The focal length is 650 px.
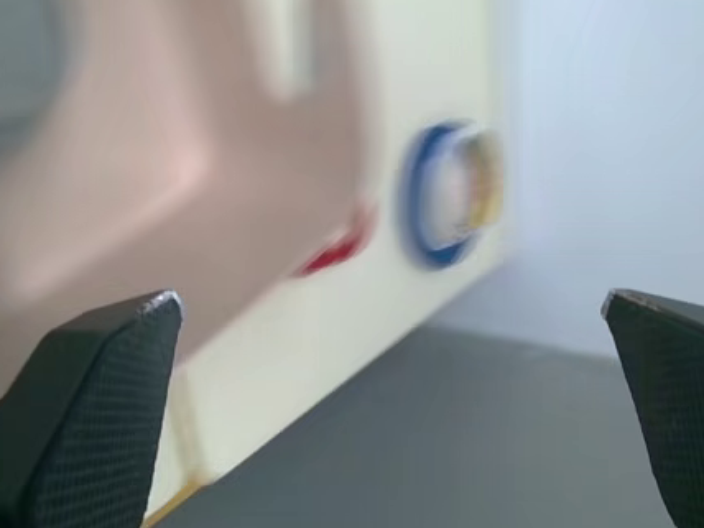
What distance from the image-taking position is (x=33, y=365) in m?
0.072

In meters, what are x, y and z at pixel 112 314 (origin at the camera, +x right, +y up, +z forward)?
(-0.032, -0.007, 0.086)

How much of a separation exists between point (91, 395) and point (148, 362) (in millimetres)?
21

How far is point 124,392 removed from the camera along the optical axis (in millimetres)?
77

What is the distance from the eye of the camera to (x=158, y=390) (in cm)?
9.5

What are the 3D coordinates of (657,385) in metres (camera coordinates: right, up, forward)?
(0.042, -0.017, 0.089)

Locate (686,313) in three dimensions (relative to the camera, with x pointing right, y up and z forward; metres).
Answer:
(0.043, -0.006, 0.083)

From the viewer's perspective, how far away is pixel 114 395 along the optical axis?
0.241 feet

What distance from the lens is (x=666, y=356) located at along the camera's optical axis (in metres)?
0.085

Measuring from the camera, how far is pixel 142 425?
85 millimetres

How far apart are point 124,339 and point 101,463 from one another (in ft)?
0.048

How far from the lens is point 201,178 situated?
0.944 ft

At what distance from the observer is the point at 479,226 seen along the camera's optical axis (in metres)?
0.609

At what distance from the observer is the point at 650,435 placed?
0.091 meters
